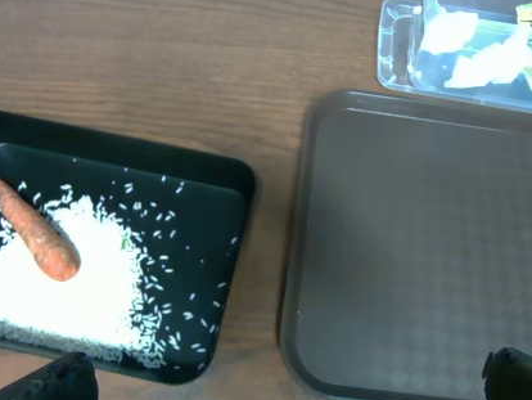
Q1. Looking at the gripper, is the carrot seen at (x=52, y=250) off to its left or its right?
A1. Left.

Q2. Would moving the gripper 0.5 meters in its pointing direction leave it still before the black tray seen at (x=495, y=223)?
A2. No.

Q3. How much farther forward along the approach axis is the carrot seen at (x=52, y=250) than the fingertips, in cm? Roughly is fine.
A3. Approximately 21 centimeters.

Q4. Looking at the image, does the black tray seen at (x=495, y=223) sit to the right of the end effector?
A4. Yes.

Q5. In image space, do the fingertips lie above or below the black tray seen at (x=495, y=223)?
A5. Below.

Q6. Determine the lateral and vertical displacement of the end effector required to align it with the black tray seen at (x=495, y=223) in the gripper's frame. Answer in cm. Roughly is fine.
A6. Right: 20 centimeters, down: 10 centimeters.

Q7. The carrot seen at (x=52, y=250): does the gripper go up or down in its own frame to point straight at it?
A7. Down.

